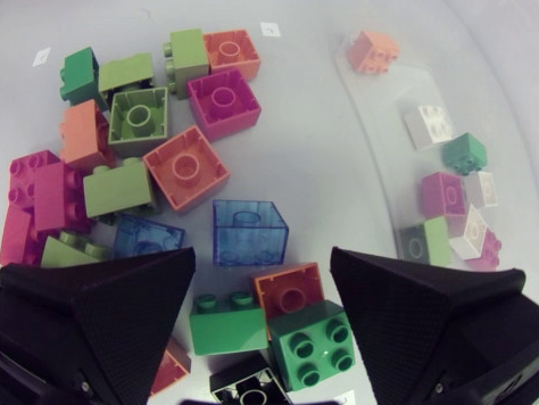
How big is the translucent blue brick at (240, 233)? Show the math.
Real span ≈ 3.1 cm
Endpoints: (214, 233), (288, 233)
Span in the image = 288 - 214 = 74 px
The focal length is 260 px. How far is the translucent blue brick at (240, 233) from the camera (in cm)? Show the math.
Distance = focal length × real span / span in the image = 260 × 3.1 / 74 = 10.9 cm
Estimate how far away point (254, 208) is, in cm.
12.3
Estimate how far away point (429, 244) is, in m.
0.122
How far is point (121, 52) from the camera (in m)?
0.149
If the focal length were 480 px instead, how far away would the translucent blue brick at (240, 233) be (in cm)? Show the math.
Distance = focal length × real span / span in the image = 480 × 3.1 / 74 = 20.1 cm
